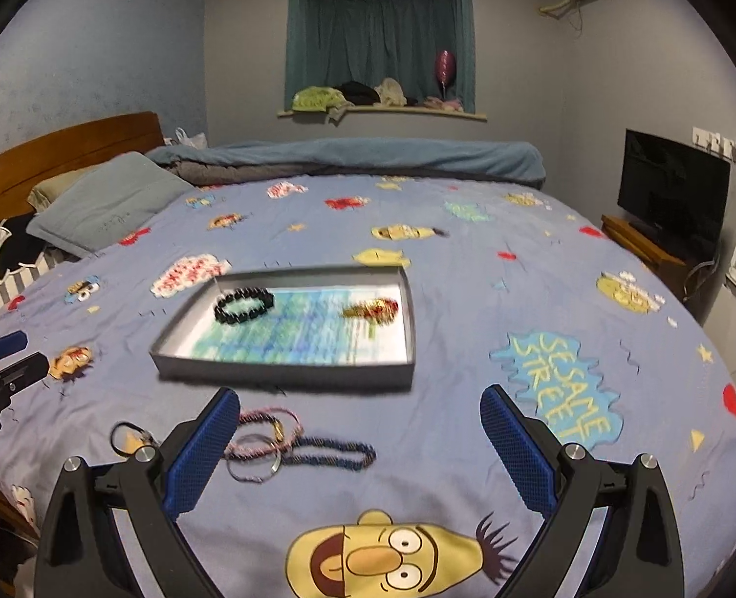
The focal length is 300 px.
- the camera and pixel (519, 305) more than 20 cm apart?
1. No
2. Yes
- 2. Yes
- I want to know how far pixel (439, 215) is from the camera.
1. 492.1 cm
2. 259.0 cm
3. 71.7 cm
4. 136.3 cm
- 3. 71.7 cm
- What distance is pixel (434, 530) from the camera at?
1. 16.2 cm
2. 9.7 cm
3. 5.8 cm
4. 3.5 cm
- 1. 16.2 cm
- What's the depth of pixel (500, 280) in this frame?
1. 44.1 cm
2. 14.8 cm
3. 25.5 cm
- 1. 44.1 cm
